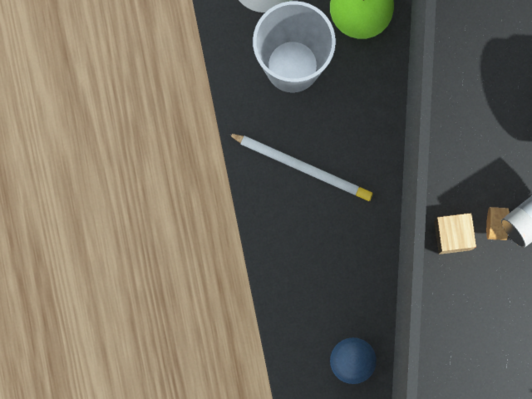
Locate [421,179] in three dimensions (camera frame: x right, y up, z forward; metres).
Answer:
(0.132, 0.017, 1.413)

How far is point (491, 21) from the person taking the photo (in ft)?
5.254

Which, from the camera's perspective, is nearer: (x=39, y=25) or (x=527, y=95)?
(x=527, y=95)

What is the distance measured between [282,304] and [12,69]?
1027 mm

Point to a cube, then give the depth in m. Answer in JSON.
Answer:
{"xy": [455, 233], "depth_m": 1.543}

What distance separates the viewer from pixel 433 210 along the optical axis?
157.8 cm

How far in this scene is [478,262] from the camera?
1572mm

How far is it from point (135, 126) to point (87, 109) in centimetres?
7.6

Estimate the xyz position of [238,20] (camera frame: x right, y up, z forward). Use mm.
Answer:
(-27, 173, 1605)

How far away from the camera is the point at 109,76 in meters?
2.471

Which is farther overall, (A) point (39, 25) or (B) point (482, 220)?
(A) point (39, 25)

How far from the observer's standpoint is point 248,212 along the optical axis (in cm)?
158.1

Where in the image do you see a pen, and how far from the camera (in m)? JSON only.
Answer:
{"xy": [303, 167], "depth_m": 1.578}

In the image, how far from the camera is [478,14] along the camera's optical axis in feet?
5.257

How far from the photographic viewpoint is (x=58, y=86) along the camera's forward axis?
246.9 cm

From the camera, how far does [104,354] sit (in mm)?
2418

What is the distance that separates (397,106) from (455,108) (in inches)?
2.19

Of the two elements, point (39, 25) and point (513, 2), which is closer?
point (513, 2)

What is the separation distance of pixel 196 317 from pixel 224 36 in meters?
0.887
